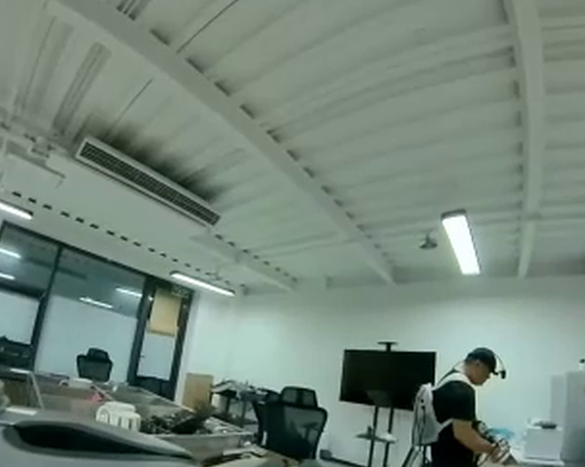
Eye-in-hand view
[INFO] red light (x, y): Not in the image
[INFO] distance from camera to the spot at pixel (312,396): 7.2 feet
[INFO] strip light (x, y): (460,239)
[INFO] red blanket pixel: No red blanket in view
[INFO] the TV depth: 10.4 feet
